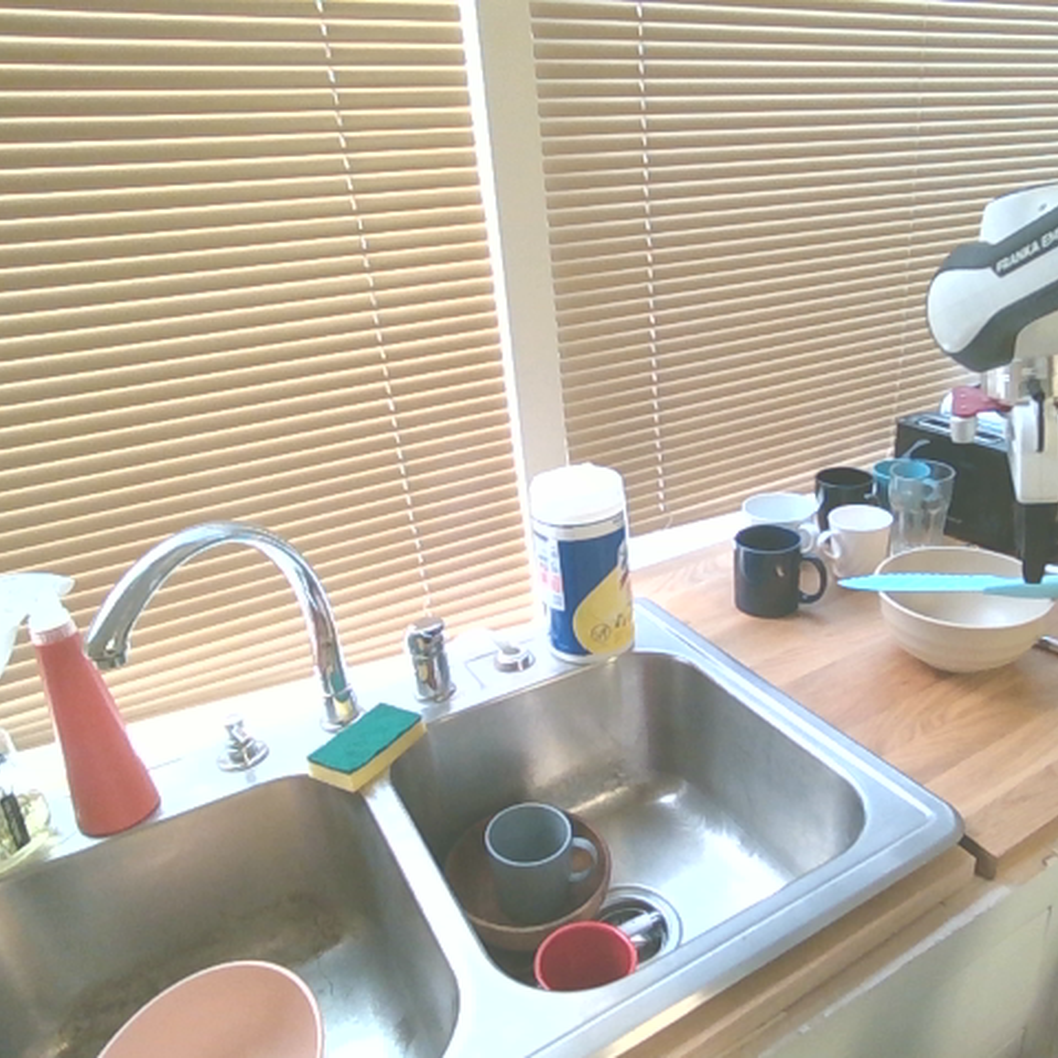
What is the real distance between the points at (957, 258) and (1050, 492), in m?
0.221
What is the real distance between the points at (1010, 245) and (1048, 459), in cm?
21.2
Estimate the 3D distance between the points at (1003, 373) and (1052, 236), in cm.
23.1
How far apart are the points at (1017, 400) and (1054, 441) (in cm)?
7.0
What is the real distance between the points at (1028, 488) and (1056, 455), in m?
0.035
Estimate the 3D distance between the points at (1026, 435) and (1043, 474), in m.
0.037
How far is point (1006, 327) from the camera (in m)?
0.633
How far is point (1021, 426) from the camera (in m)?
0.743
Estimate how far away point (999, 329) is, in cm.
63.9
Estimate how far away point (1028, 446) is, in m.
0.742
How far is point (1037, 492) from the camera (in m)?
0.750
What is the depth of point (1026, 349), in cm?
67.2
